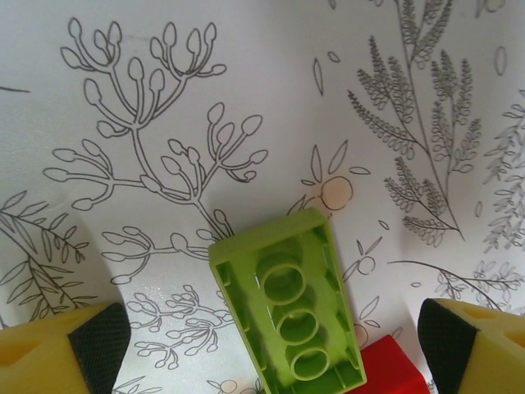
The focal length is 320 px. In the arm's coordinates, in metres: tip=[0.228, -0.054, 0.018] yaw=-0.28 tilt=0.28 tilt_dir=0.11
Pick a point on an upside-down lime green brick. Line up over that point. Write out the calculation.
Upside-down lime green brick: pixel (287, 315)
Spot straight below the gripper: (271, 314)
Offset right in the picture ≈ 0.004 m
Offset up in the picture ≈ 0.002 m
Picture right, in the arm's axes = (cos(yaw), sin(yaw)) = (cos(-0.28), sin(-0.28)) = (0.961, -0.276)
Picture up, in the arm's axes = (-sin(yaw), cos(yaw)) = (0.276, 0.961)
Move = offset right · picture right + offset up · picture up = 0.004 · (0.961, -0.276) + 0.002 · (0.276, 0.961) = (0.004, 0.001) m
New position = tip + move = (0.228, -0.054) + (0.004, 0.001) = (0.232, -0.053) m
Distance to move = √(0.004² + 0.001²) = 0.004 m
Lined up before the move (within 0.02 m)? 0.004 < 0.02, so yes
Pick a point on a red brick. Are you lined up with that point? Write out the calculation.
Red brick: pixel (385, 372)
Spot straight below the gripper: (271, 314)
Offset right in the picture ≈ 0.040 m
Offset up in the picture ≈ -0.030 m
Picture right, in the arm's axes = (cos(yaw), sin(yaw)) = (cos(-0.28), sin(-0.28)) = (0.961, -0.276)
Picture up, in the arm's axes = (-sin(yaw), cos(yaw)) = (0.276, 0.961)
Move = offset right · picture right + offset up · picture up = 0.040 · (0.961, -0.276) + (-0.030) · (0.276, 0.961) = (0.030, -0.040) m
New position = tip + move = (0.228, -0.054) + (0.030, -0.040) = (0.258, -0.094) m
Distance to move = √(0.030² + (-0.040)²) = 0.050 m
Lined up (within 0.02 m)? 0.050 ≥ 0.02, so no
